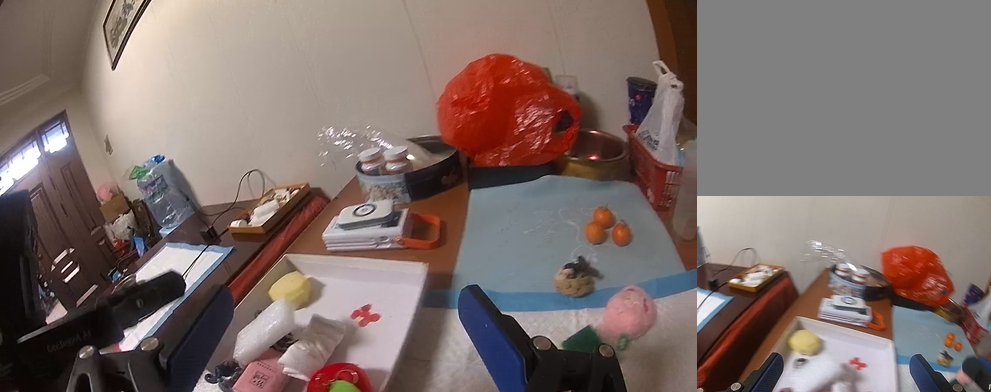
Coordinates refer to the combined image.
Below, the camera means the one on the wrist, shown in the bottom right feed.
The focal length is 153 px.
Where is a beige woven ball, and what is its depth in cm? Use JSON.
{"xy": [944, 357], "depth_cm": 37.4}
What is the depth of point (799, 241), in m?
0.744
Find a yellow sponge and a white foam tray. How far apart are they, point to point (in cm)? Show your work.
Yellow sponge: at (804, 341), depth ≈ 32.5 cm
White foam tray: at (883, 344), depth ≈ 38.0 cm
Difference in the image plane ≈ 18.9 cm
Depth difference = 38.0 - 32.5 = 5.5 cm
Straight-line distance = √(difference in the image plane² + depth difference²) = √(18.9² + 5.5²) = 19.7 cm
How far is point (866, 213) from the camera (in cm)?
62.1
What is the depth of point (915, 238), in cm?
64.8
